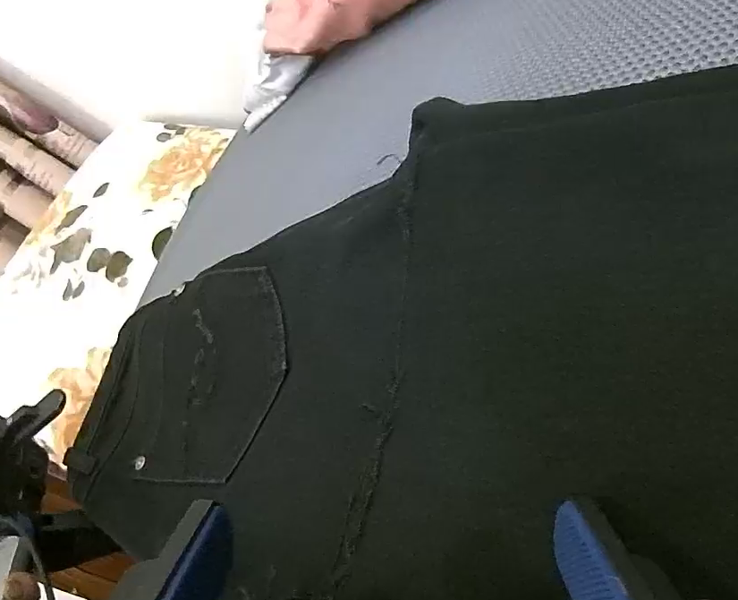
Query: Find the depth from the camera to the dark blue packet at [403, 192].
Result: dark blue packet not found
